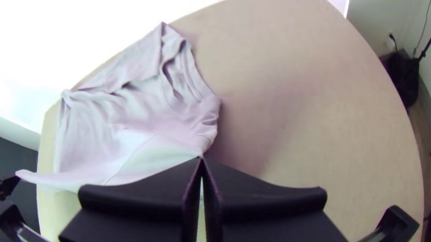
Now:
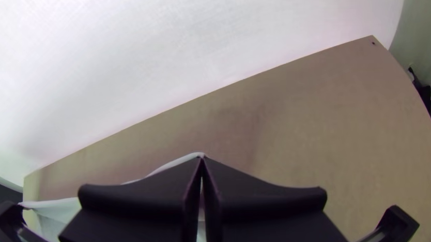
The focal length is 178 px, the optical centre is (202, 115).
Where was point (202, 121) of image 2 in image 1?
[188, 21]
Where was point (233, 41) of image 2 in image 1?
out of view
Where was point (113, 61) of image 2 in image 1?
out of view
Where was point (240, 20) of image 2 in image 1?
out of view
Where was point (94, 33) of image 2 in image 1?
out of view
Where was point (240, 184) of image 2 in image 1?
on the gripper
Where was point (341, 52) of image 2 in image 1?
out of view
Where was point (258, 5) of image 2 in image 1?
out of view
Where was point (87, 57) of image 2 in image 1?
out of view
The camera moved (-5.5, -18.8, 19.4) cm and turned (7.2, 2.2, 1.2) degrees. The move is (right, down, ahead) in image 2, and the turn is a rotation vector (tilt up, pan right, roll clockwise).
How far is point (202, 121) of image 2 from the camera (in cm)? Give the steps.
Match in image 1: (188, 21)
Lens distortion: too large to triangulate
Depth by eye: about 22.9 cm
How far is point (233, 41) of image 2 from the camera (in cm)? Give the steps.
Match in image 1: out of view, so can't triangulate
Depth by eye: about 22.1 cm
